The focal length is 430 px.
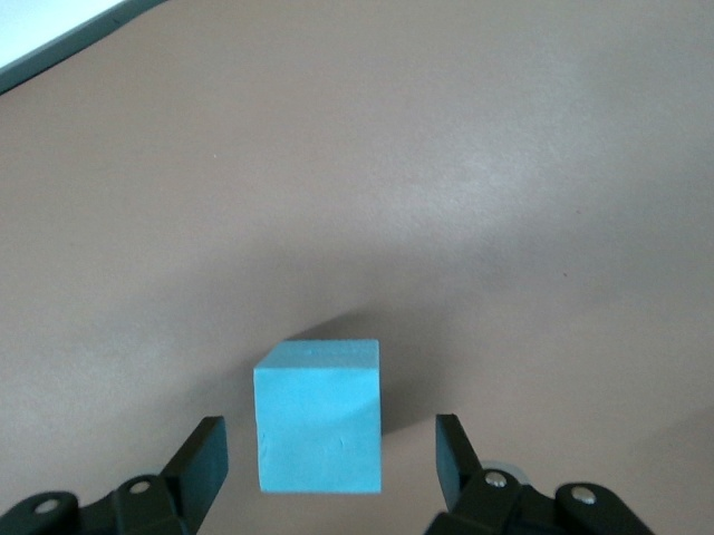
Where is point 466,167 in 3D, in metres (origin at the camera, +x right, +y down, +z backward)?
(0.062, -0.059, -0.249)

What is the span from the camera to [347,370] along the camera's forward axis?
0.205m

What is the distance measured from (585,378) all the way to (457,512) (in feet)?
0.642

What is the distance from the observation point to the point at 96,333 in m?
0.272

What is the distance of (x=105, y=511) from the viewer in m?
0.105

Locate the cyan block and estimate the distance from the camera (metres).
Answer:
(320, 430), 0.207 metres

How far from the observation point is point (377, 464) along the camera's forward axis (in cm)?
20.7

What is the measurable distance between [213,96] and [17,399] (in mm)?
234

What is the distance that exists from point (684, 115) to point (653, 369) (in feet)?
0.476

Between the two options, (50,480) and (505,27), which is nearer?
(505,27)

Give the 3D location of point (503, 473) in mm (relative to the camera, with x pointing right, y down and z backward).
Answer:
(37, 52, -110)

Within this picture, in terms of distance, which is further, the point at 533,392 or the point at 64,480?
the point at 64,480

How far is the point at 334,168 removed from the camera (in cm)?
25.4

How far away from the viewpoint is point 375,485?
20.8cm

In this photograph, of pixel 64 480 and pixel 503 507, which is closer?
pixel 503 507

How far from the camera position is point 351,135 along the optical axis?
9.94 inches

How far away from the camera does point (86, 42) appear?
0.863 ft

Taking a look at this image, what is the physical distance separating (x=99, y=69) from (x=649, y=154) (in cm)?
32.8
